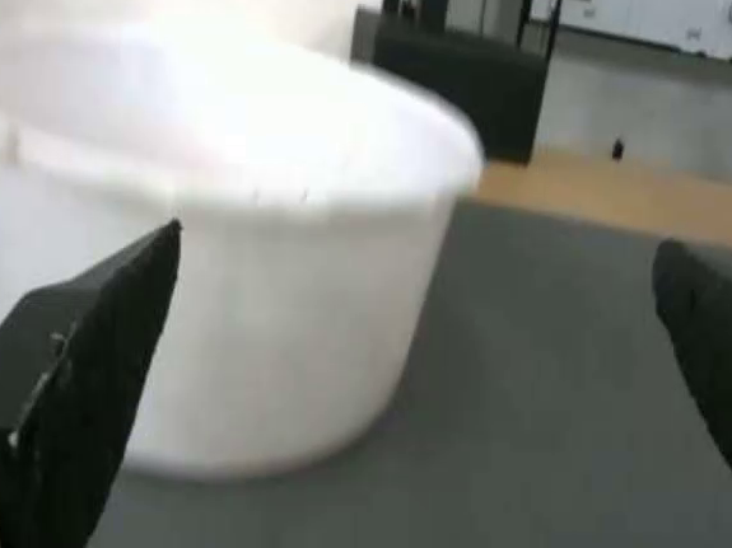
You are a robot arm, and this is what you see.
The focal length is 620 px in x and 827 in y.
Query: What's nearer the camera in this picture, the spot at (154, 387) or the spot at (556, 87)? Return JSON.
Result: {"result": "spot at (154, 387)"}
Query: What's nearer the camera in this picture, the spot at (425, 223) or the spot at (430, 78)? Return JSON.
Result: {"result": "spot at (425, 223)"}
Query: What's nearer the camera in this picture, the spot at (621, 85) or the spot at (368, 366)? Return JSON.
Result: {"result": "spot at (368, 366)"}
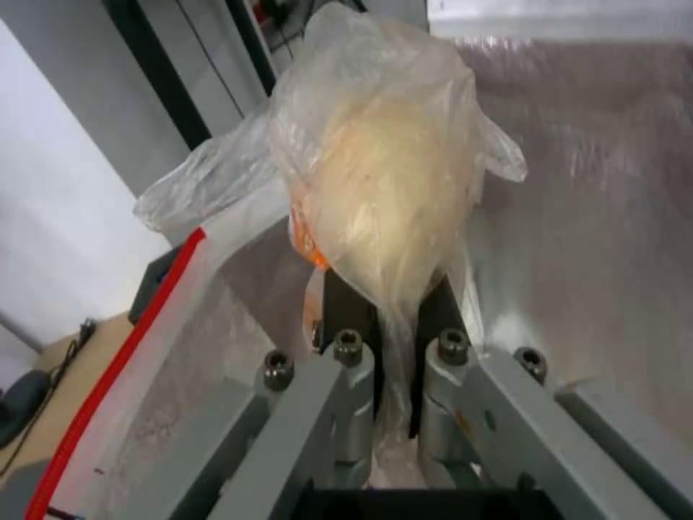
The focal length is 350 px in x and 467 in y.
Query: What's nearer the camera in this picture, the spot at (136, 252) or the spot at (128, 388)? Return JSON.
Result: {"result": "spot at (128, 388)"}
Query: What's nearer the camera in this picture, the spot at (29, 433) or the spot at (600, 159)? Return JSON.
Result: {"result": "spot at (600, 159)"}
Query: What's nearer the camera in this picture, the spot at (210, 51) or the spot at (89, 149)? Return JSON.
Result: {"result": "spot at (89, 149)"}
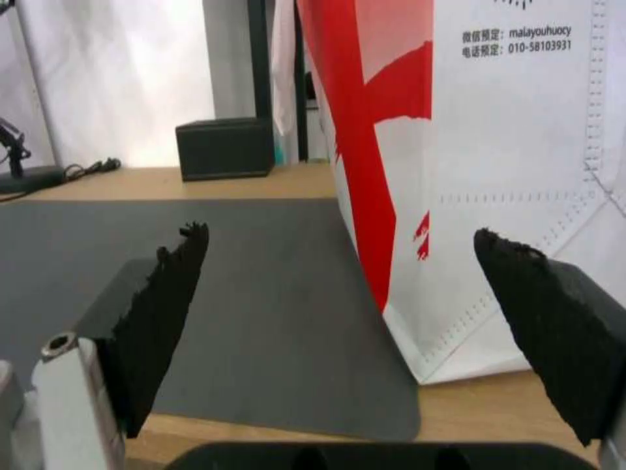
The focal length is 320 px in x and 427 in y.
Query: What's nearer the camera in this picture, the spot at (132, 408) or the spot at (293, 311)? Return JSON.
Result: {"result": "spot at (132, 408)"}
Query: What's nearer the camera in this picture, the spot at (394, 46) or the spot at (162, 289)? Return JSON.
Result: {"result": "spot at (162, 289)"}
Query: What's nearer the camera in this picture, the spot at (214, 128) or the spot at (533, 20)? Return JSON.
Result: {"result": "spot at (533, 20)"}
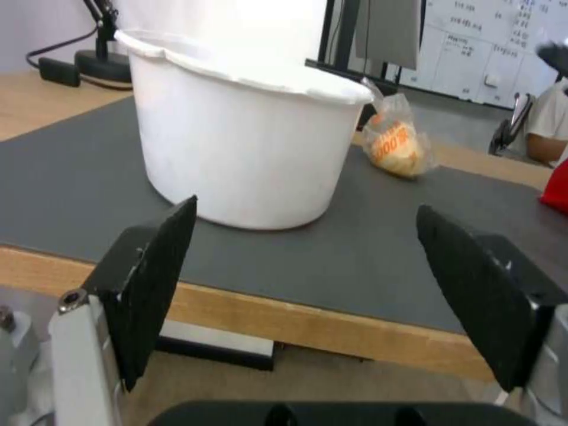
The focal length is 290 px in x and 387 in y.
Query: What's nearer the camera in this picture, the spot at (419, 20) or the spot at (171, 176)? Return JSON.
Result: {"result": "spot at (171, 176)"}
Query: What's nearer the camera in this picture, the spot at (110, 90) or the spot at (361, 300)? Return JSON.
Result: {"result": "spot at (361, 300)"}
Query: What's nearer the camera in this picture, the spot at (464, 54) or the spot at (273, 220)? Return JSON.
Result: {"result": "spot at (273, 220)"}
